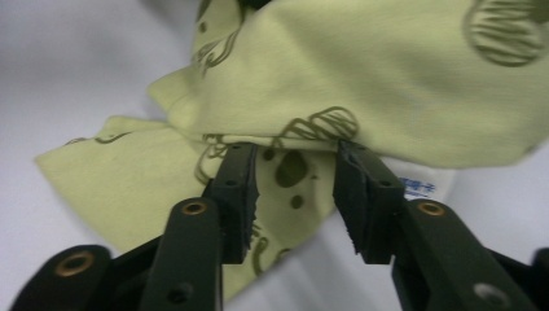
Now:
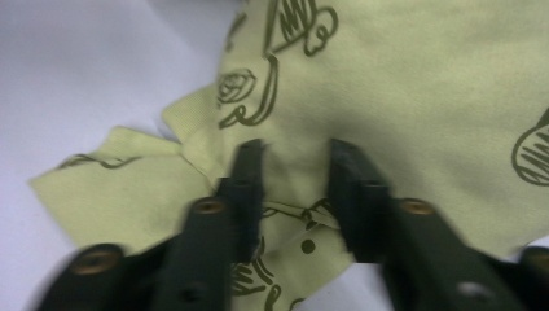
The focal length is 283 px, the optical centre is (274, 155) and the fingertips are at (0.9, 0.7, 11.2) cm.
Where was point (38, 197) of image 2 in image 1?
[41, 171]
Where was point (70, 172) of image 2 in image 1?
[68, 149]
